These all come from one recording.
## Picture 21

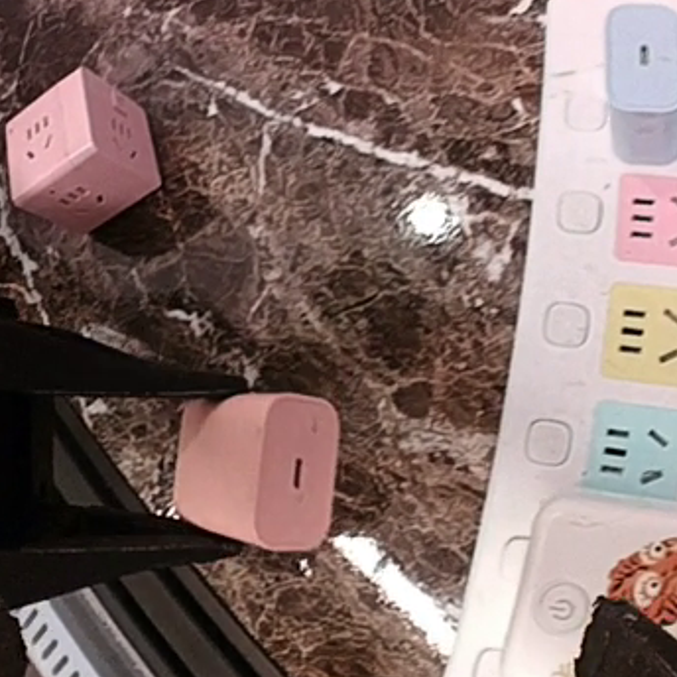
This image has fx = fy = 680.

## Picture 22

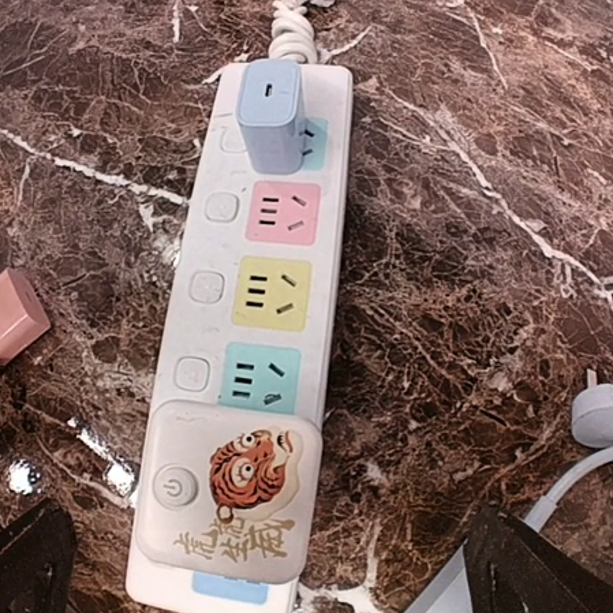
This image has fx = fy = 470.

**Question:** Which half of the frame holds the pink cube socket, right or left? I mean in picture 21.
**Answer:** left

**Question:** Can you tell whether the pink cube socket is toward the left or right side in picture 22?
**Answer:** left

